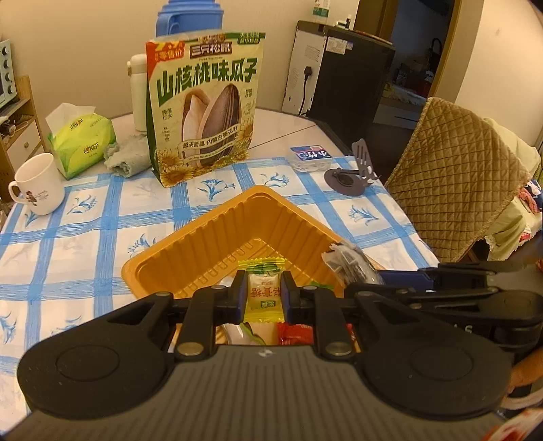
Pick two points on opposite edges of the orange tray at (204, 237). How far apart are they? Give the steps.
Physical span: about 20.9 cm
Edges: (157, 242), (343, 240)
Span in pixels = sqrt((343 - 157)^2 + (242 - 240)^2) = 186 px
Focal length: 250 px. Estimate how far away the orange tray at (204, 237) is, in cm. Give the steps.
Depth = focal length * physical span / span in pixels = 250 * 20.9 / 186 = 28.1 cm
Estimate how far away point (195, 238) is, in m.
0.28
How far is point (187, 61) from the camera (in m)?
0.28
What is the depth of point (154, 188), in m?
0.41
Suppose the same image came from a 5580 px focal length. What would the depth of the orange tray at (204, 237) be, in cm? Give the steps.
Depth = focal length * physical span / span in pixels = 5580 * 20.9 / 186 = 627.0 cm
